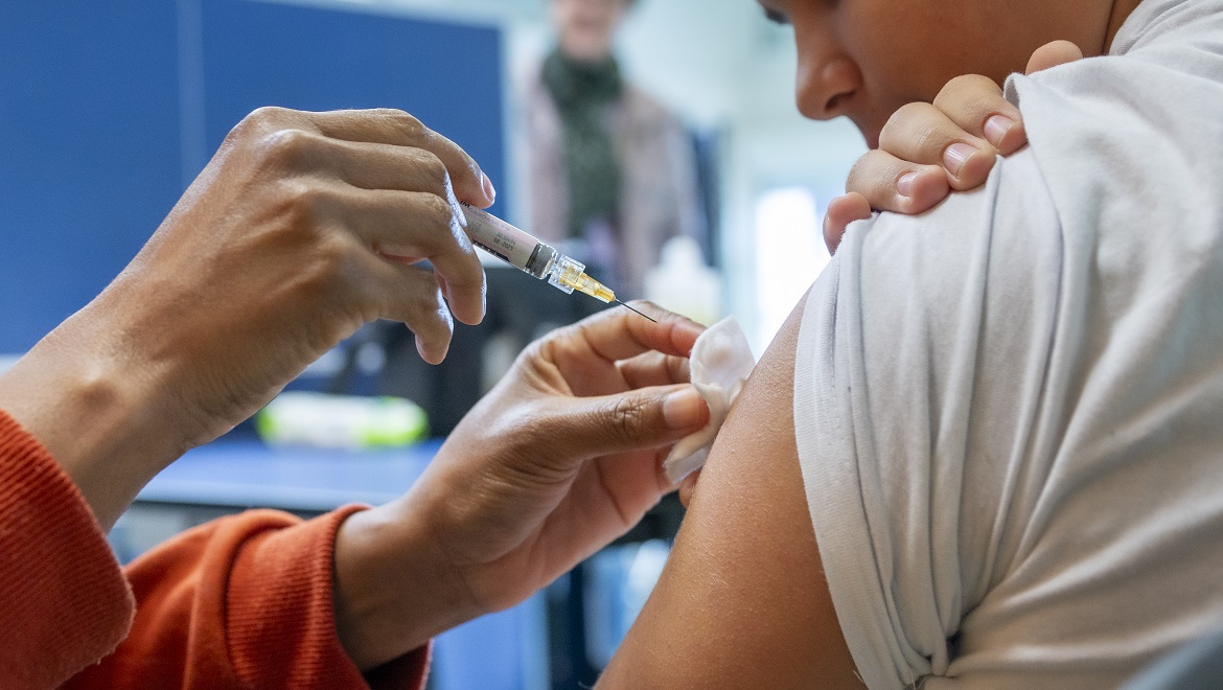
The syringe at (533, 256) to the surface at (990, 537), how far?

About 20.8 centimetres.

depth from camera for the syringe at (533, 256)

About 53.1 centimetres.

Now find how far the surface at (42, 400) is from the surface at (1059, 470).

About 31.1 centimetres.

What's the distance from my viewpoint to the surface at (990, 537)?

About 40.3 centimetres.

Find the depth of the surface at (846, 583).

About 40.6 centimetres.

Estimate depth: the surface at (1059, 470).

About 39.1 centimetres.

